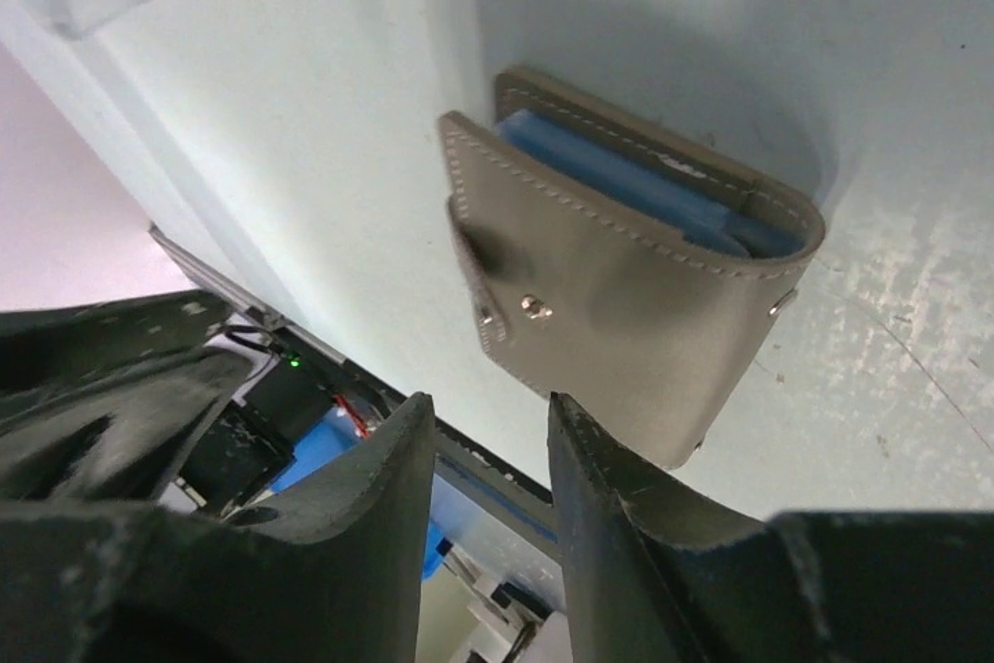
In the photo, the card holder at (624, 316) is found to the right of the gripper.
